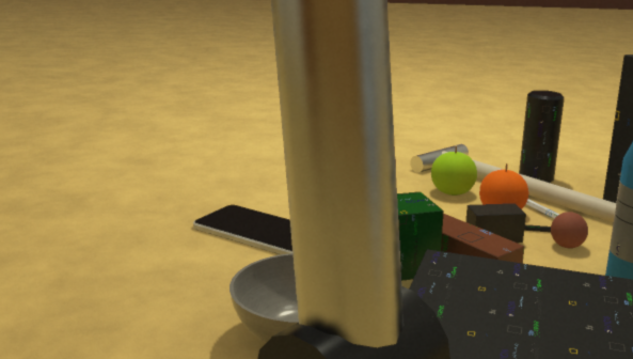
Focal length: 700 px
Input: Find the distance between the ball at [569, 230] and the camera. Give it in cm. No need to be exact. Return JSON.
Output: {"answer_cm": 79}
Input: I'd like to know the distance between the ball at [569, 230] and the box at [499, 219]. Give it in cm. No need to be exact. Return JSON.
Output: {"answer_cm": 8}
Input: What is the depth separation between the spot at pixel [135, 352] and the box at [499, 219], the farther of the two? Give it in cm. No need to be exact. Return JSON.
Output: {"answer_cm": 20}
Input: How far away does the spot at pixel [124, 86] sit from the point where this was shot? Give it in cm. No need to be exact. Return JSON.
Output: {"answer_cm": 163}
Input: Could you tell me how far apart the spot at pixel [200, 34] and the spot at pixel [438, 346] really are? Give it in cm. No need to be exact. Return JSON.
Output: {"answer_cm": 224}
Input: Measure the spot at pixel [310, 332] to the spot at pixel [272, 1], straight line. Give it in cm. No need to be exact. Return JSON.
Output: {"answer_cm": 15}
